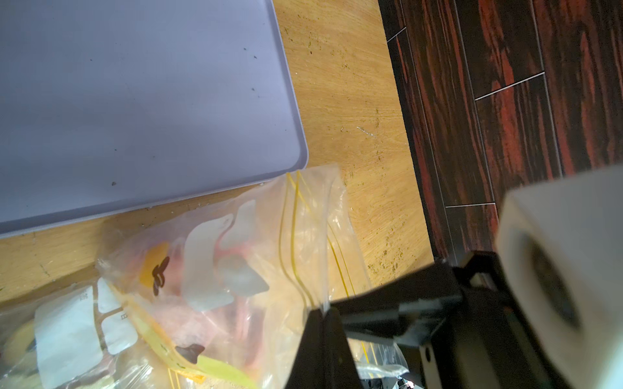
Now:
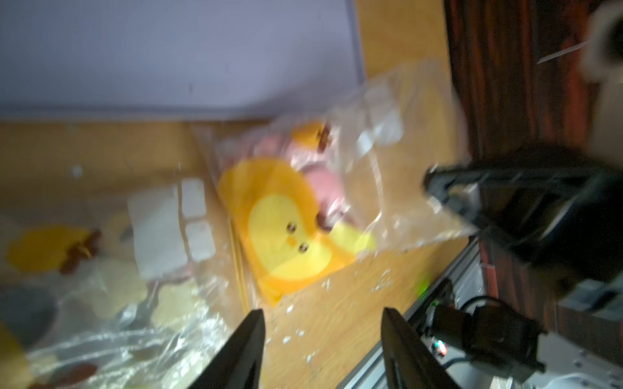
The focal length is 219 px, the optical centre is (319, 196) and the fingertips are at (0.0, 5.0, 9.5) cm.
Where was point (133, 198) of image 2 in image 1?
[42, 307]
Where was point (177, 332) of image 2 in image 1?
out of view
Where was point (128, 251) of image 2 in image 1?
[32, 362]
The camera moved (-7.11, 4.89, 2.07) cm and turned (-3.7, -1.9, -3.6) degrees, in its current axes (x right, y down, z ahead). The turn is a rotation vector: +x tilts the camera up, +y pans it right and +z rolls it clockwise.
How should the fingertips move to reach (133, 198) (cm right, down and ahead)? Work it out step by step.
Match in image 1: (42, 307)
Lens distortion: small, but non-square pixels can throw off triangulation
Depth ≈ 14.3 cm
Right of the camera = (x - centre x) * depth / focal length = (133 - 319) * 14.3 / 219 = -12.1 cm
Down from the camera = (y - centre y) * depth / focal length = (198 - 196) * 14.3 / 219 = 0.1 cm
From the fingertips = (right, down, depth) - fingertips = (-12.1, 0.1, 14.3) - (0.0, 5.0, 9.5) = (-12.1, -4.9, 4.8) cm
Would closing now pinch that exact spot? no
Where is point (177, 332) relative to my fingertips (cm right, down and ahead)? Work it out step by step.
Match in image 1: out of view, so can't triangulate
Depth ≈ 14.8 cm
Right of the camera ≈ -9.7 cm
Down from the camera ≈ 8.6 cm
From the fingertips = (right, down, depth) - fingertips = (-9.7, 8.6, 14.8) - (0.0, 5.0, 9.5) = (-9.7, 3.6, 5.3) cm
Would closing now pinch that exact spot? no
